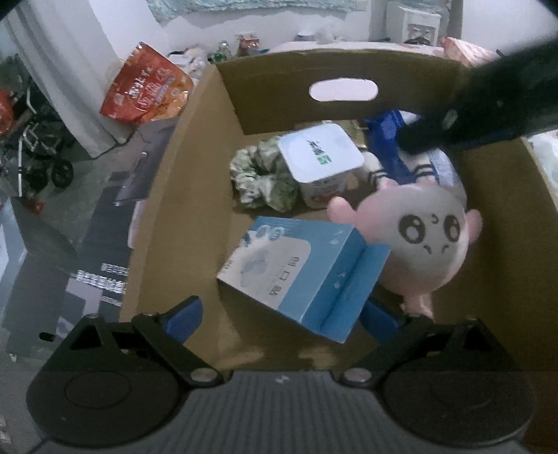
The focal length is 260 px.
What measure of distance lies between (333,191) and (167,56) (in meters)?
1.584

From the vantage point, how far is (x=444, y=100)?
22.8 centimetres

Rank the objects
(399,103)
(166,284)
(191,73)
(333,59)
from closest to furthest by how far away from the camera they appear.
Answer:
1. (166,284)
2. (333,59)
3. (399,103)
4. (191,73)

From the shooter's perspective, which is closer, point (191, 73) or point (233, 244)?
point (233, 244)

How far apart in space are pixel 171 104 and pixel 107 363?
4.353ft

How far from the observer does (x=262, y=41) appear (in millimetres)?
1283

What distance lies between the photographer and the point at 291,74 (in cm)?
23.4

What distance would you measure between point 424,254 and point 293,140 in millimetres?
143

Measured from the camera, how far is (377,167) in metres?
0.207

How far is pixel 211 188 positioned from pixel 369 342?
0.596 ft

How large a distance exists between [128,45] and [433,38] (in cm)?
165.5

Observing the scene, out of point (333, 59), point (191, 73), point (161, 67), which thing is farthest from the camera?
point (191, 73)

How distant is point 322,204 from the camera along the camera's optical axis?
240 millimetres

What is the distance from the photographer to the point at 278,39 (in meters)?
1.277

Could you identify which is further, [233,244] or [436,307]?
[233,244]

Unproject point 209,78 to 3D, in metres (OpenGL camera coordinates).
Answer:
(-0.067, 0.150, -0.205)

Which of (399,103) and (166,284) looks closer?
(166,284)

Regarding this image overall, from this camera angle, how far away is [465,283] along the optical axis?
0.192m

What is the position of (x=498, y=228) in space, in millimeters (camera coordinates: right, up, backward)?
(191, 8, -169)

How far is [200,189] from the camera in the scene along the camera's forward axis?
0.630 ft

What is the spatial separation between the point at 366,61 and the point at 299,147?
0.125 m

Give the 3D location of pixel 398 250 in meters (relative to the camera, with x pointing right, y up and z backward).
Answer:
(0.076, -0.008, -0.156)

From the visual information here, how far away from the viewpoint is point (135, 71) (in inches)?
33.94
